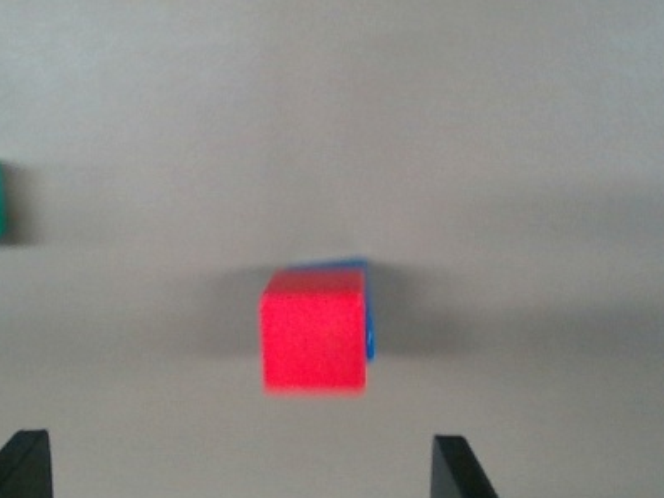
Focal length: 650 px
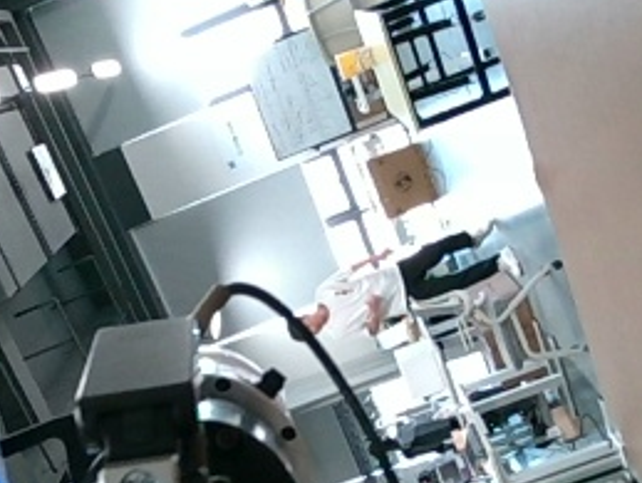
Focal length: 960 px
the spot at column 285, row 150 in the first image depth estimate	38.9cm
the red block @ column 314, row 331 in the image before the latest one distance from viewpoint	32.1cm
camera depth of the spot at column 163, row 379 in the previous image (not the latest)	42.4cm
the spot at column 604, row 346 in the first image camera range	40.3cm
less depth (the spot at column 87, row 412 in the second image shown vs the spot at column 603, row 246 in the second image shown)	the spot at column 87, row 412 in the second image shown
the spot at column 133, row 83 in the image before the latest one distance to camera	38.6cm
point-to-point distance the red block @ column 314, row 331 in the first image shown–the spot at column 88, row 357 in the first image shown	18.7cm
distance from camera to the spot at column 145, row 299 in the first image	41.3cm
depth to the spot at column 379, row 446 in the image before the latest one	42.5cm
